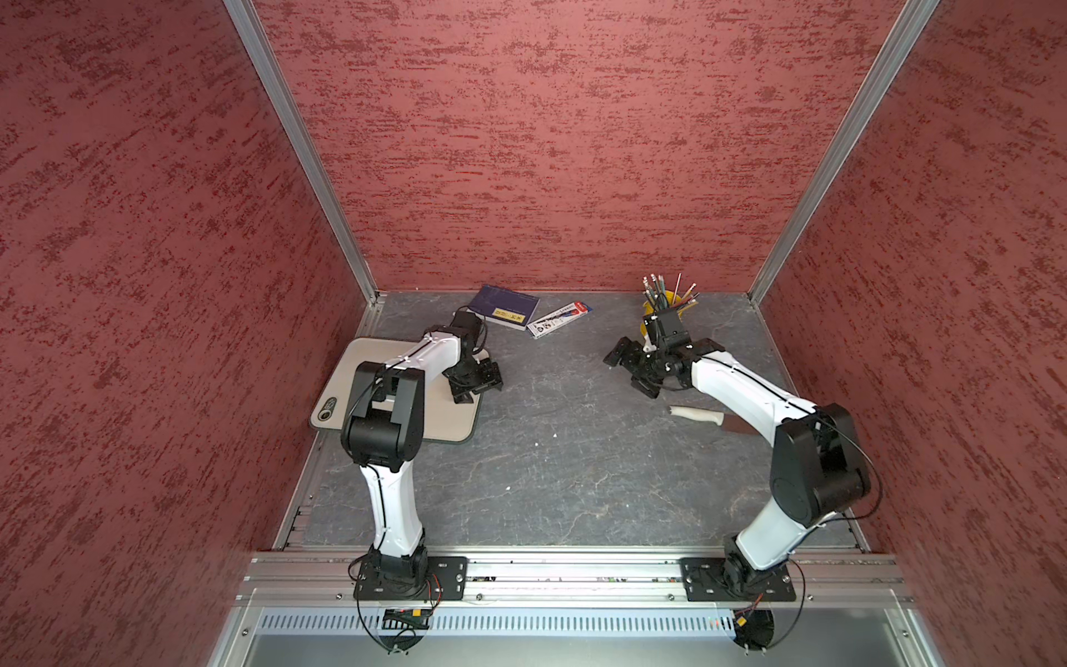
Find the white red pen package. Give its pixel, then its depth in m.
(568, 313), 1.162 m
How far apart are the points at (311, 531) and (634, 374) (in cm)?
72.4
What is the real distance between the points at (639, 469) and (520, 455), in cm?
26.8
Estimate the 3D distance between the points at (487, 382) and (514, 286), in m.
0.45
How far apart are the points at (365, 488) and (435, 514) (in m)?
0.17
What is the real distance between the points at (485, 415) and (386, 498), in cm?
39.8
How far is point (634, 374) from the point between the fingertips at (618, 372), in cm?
10.3
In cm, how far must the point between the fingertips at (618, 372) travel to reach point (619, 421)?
13.2
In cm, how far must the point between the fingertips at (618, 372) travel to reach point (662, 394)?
16.7
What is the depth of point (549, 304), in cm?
120.9
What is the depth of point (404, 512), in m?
0.62
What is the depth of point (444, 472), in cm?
88.8
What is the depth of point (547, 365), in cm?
106.6
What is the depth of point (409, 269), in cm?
120.9
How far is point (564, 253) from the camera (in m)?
1.16
